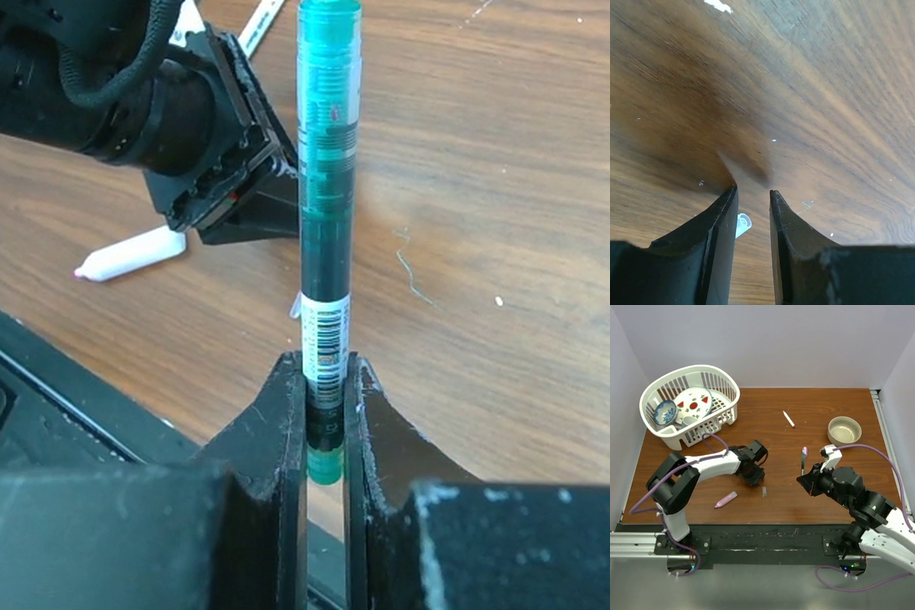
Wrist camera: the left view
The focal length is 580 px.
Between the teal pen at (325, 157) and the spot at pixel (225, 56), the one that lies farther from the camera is the spot at pixel (225, 56).
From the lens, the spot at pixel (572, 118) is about 32.0 centimetres away.
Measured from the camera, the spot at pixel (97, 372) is 43.6 centimetres away.
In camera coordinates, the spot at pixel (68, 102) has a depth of 23.5 centimetres.
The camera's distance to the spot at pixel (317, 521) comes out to 33.9 centimetres.
